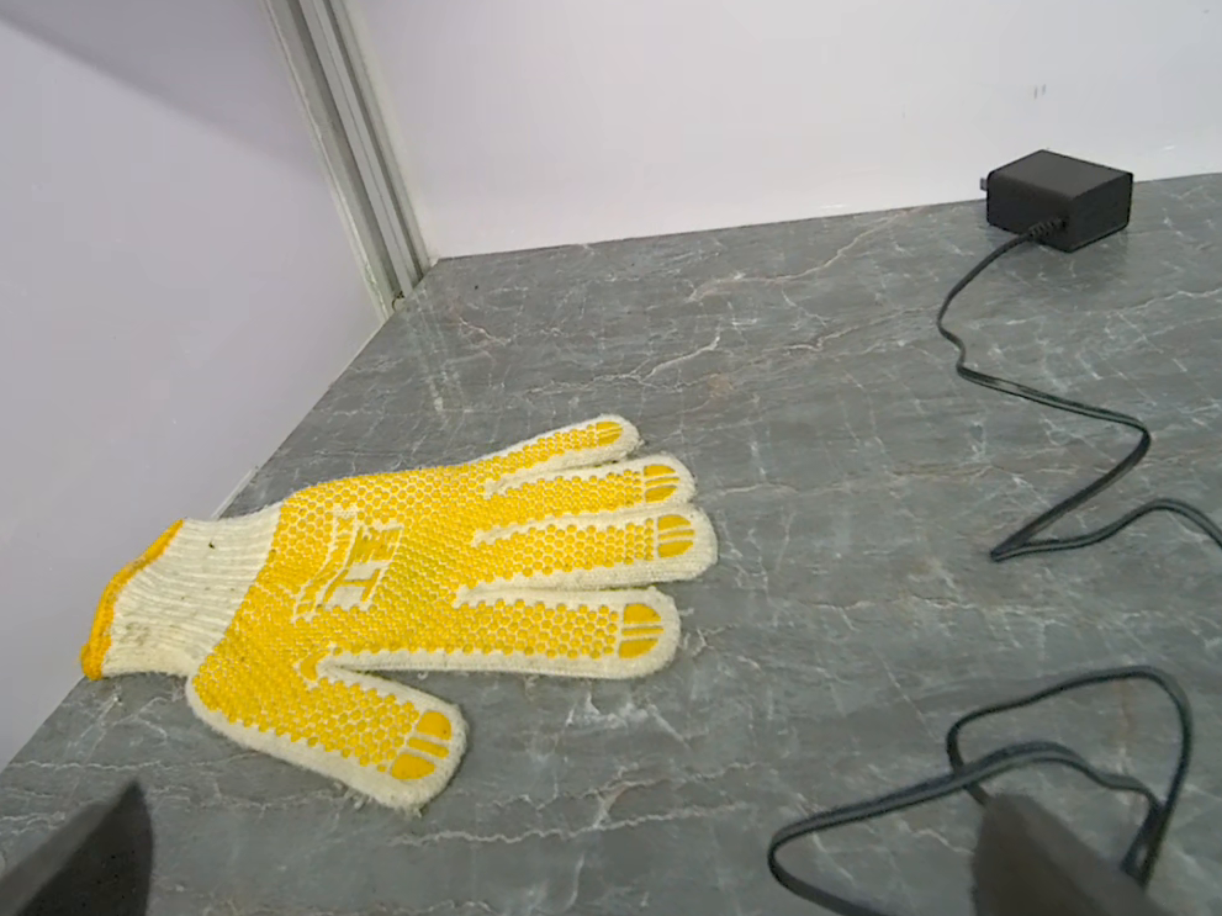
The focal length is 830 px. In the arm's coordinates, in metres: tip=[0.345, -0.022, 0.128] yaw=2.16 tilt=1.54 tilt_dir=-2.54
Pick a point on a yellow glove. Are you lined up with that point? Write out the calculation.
Yellow glove: pixel (405, 596)
Spot straight below the gripper: below the image
Offset right in the image ≈ -0.073 m
Offset up in the image ≈ 0.173 m
Image right, in the arm's axes = (cos(yaw), sin(yaw)) = (cos(2.16), sin(2.16)) = (-0.556, 0.831)
Image up, in the arm's axes = (-sin(yaw), cos(yaw)) = (-0.831, -0.556)
Move = offset right × image right + offset up × image up = -0.073 × (-0.556, 0.831) + 0.173 × (-0.831, -0.556) = (-0.103, -0.157) m
Target = tip + move = (0.345, -0.022) + (-0.103, -0.157) = (0.242, -0.179) m
Distance to move = √((-0.103)² + (-0.157)²) = 0.188 m
Lined up (within 0.02 m)? 0.188 ≥ 0.02, so no
